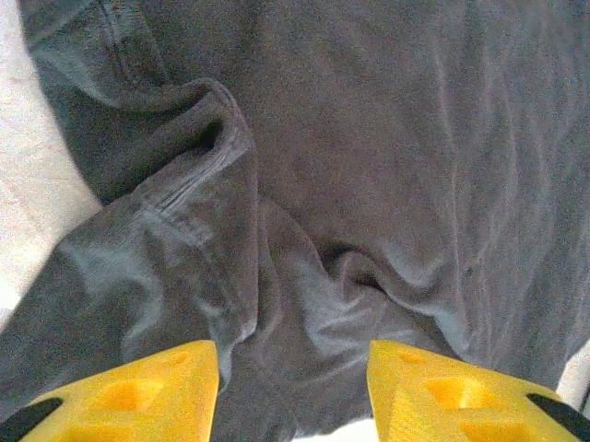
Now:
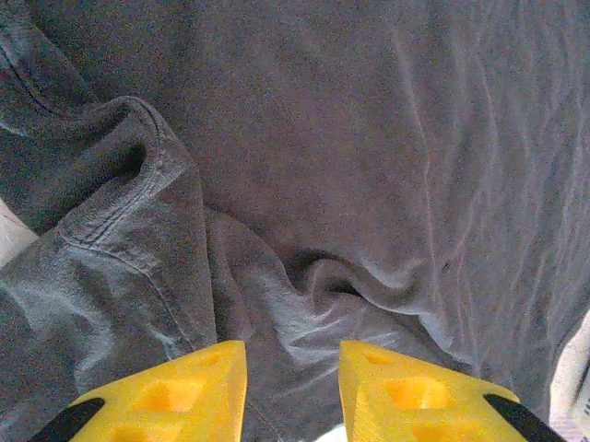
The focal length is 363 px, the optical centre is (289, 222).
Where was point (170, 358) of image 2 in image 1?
[213, 330]
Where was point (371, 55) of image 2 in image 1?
[409, 63]
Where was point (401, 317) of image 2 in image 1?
[418, 316]
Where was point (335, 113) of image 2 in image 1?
[373, 114]
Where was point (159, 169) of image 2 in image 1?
[230, 145]
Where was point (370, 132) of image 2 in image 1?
[403, 134]
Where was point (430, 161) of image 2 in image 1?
[455, 167]
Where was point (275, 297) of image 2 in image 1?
[308, 283]
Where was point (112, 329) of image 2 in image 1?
[163, 297]
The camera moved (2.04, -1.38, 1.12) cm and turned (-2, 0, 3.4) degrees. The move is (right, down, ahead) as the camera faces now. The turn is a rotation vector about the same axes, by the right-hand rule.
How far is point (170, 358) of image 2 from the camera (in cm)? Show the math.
In image 1: (213, 330)
Lens distortion: small
Corrected for the turn = (213, 330) rotated by (2, 0, -3.4) degrees = (220, 321)
Parallax in x = 220 - 170 = 50 px
Pixels from centre = 220 - 289 = -69 px
Depth = (focal length * move right - pixels from centre * move ahead) / parallax = (363 * 2.04 - (-69) * 1.12) / 50 = (740.52 - (-77.28)) / 50 = 817.8 / 50 = 16.4 cm
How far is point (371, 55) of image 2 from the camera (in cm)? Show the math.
In image 1: (409, 63)
Lens distortion: small
Corrected for the turn = (409, 63) rotated by (2, 0, -3.4) degrees = (401, 41)
Parallax in x = 401 - 371 = 30 px
Pixels from centre = 401 - 289 = 112 px
Depth = (focal length * move right - pixels from centre * move ahead) / parallax = (363 * 2.04 - 112 * 1.12) / 30 = (740.52 - 125.44) / 30 = 615.08 / 30 = 20.5 cm
